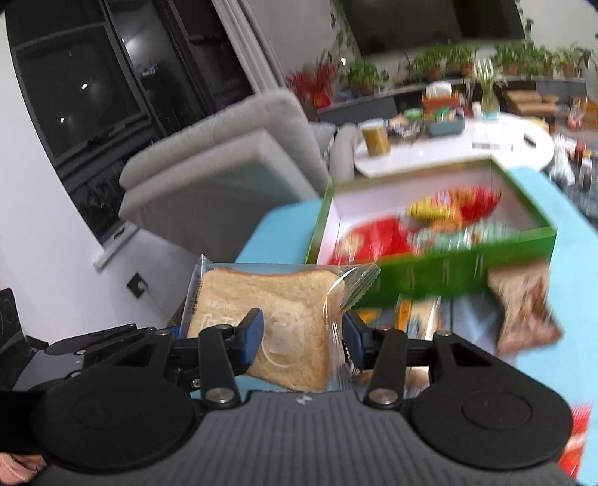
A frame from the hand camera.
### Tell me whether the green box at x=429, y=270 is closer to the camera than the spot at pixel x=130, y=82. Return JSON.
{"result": true}

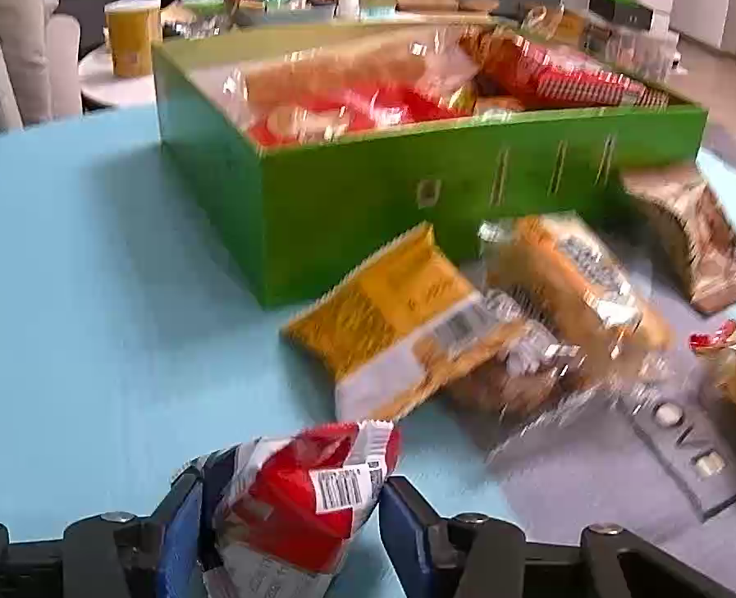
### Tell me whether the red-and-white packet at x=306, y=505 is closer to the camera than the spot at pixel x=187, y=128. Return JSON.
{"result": true}

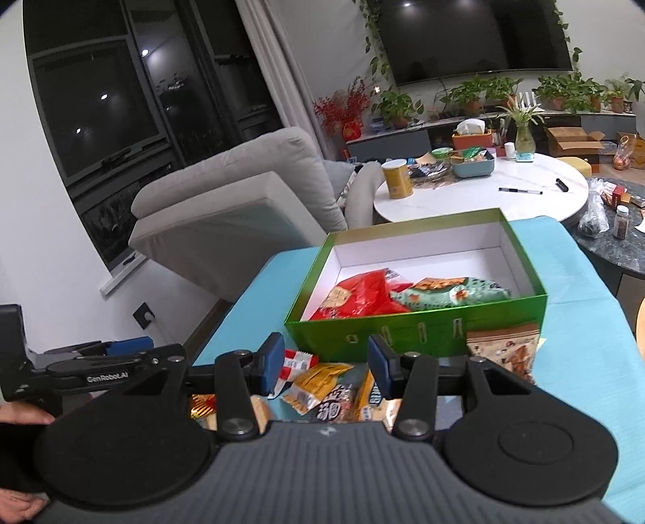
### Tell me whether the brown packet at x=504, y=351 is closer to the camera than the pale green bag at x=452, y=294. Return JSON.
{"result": true}

